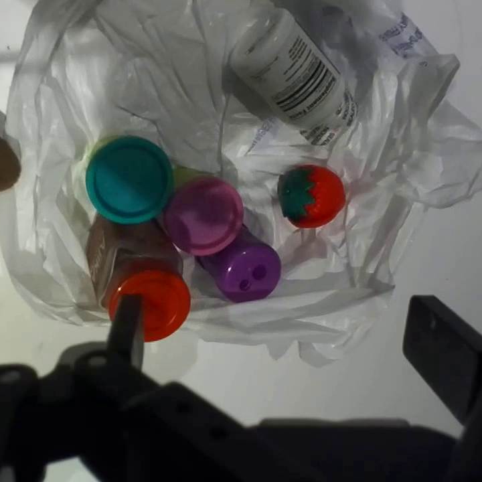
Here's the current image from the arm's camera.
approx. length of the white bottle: 9.2 cm.
